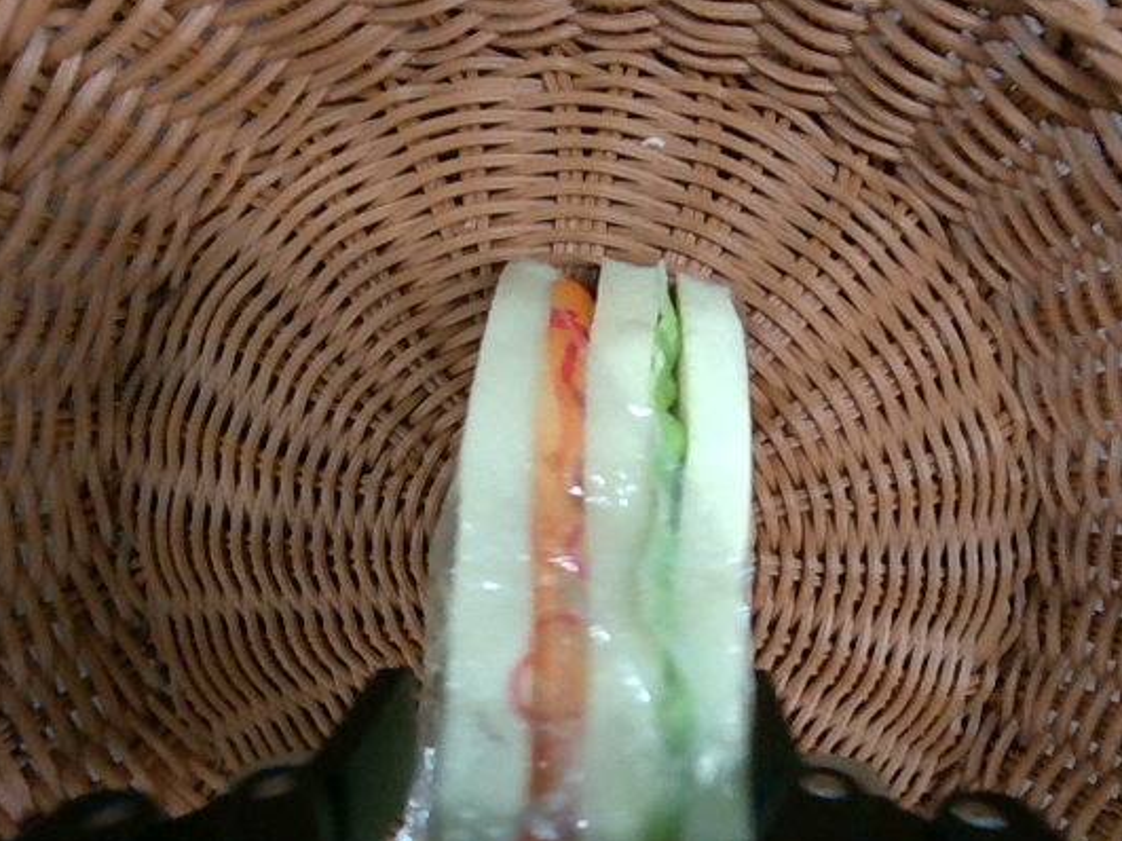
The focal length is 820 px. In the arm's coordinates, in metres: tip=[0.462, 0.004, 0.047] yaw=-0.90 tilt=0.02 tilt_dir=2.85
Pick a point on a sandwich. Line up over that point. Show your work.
Sandwich: pixel (592, 643)
Going straight down, the gripper lands at: (576, 704)
Gap right in the image ≈ 0.006 m
Gap up in the image ≈ 0.028 m
Image right, in the arm's axes = (cos(yaw), sin(yaw)) = (cos(-0.90), sin(-0.90)) = (0.622, -0.783)
Image up, in the arm's axes = (-sin(yaw), cos(yaw)) = (0.783, 0.622)
Move = gap right × image right + gap up × image up = 0.006 × (0.622, -0.783) + 0.028 × (0.783, 0.622) = (0.026, 0.013) m
New position = tip + move = (0.462, 0.004) + (0.026, 0.013) = (0.488, 0.017) m
Length of the move = √(0.026² + 0.013²) = 0.029 m
Already lined up (within 0.02 m)? 0.029 ≥ 0.02, so no
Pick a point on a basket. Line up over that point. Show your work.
Basket: pixel (968, 453)
Going straight down, the gripper lands at: (576, 704)
Gap right in the image ≈ 0.087 m
Gap up in the image ≈ 0.045 m
Image right, in the arm's axes = (cos(yaw), sin(yaw)) = (cos(-0.90), sin(-0.90)) = (0.622, -0.783)
Image up, in the arm's axes = (-sin(yaw), cos(yaw)) = (0.783, 0.622)
Move = gap right × image right + gap up × image up = 0.087 × (0.622, -0.783) + 0.045 × (0.783, 0.622) = (0.089, -0.040) m
New position = tip + move = (0.462, 0.004) + (0.089, -0.040) = (0.551, -0.036) m
Length of the move = √(0.089² + (-0.040)²) = 0.098 m
Already lined up (within 0.02 m)? 0.098 ≥ 0.02, so no
